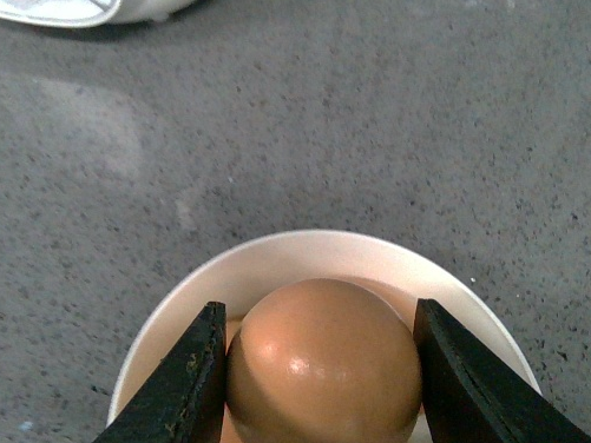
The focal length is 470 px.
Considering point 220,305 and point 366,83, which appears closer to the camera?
point 220,305

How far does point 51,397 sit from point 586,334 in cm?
20.9

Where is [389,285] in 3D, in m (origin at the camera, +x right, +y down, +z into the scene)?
(0.030, 0.021, 0.153)

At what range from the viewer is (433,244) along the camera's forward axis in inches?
8.36

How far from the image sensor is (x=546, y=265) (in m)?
0.207

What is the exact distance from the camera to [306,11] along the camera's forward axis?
317mm

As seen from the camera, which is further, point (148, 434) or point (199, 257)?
point (199, 257)

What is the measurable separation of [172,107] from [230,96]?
0.111ft

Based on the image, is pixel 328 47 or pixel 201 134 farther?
pixel 328 47

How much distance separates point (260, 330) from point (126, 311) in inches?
4.71

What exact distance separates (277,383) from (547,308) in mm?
152

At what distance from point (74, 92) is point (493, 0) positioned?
0.928ft

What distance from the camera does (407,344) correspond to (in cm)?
9.4

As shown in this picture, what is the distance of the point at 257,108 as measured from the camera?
26.2 centimetres

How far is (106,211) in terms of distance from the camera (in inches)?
8.76

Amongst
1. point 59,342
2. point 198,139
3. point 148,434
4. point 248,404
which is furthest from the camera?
point 198,139

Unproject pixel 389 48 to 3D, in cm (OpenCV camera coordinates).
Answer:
(5.9, -10.8, 29.3)

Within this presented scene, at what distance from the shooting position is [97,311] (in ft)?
0.635

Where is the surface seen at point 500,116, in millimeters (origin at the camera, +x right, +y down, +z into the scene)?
(112, -58, 259)

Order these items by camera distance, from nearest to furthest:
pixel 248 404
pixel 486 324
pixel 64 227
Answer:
pixel 248 404, pixel 486 324, pixel 64 227

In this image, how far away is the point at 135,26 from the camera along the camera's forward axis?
1.014 ft

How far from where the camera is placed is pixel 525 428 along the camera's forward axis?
6.7 cm

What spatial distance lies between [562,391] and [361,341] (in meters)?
0.130
